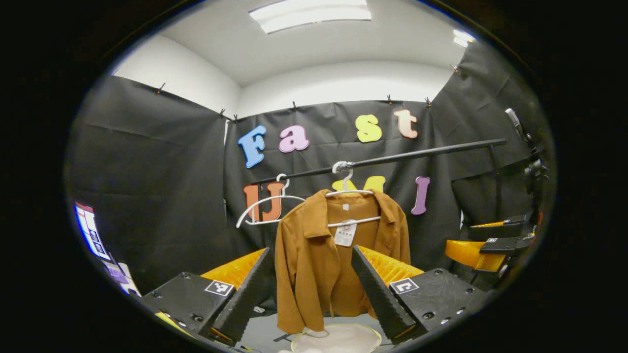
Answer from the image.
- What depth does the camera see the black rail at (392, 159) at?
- 32.7 centimeters
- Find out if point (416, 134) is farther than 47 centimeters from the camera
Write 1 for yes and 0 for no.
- 1
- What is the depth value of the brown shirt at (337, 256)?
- 33.5 centimeters
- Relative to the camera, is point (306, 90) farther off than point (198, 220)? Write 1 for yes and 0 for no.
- 1
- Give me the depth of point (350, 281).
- 33.5 centimeters
